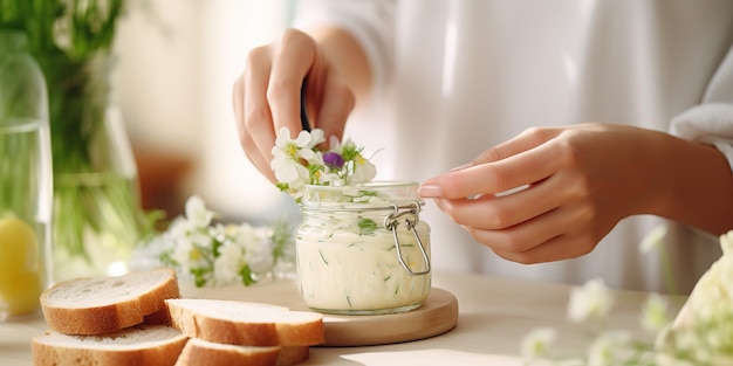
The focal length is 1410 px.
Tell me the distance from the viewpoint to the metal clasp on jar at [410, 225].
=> about 93.1 cm
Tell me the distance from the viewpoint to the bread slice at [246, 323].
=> about 83.7 cm
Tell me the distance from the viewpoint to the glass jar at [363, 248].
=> about 90.5 cm
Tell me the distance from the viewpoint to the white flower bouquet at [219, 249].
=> about 109.6 cm
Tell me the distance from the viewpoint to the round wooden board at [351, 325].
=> about 89.5 cm
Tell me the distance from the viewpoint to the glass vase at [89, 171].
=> about 132.0 cm
